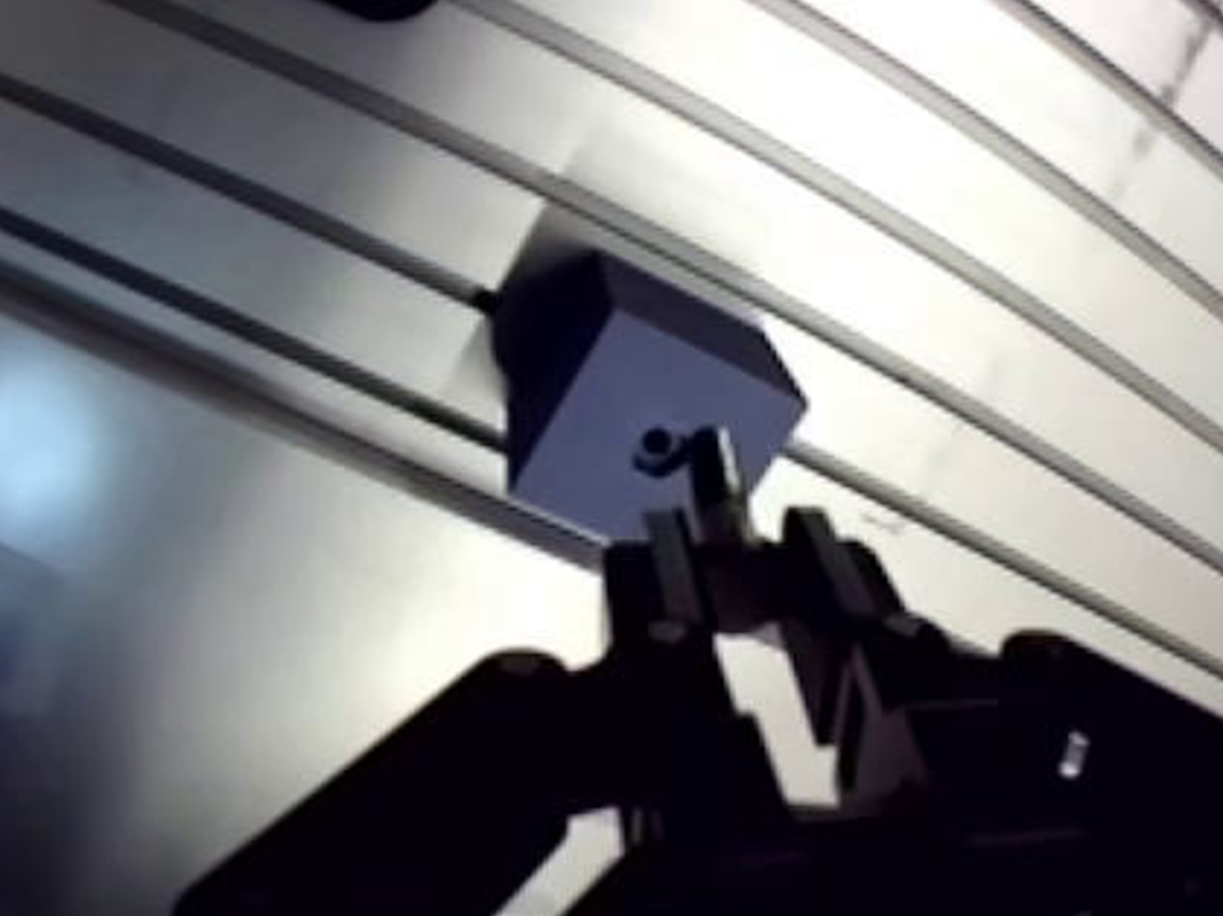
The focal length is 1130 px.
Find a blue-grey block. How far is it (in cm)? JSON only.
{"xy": [634, 360], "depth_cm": 35.0}
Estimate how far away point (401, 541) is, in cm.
44.5
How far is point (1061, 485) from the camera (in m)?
0.457
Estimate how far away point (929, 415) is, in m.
0.440
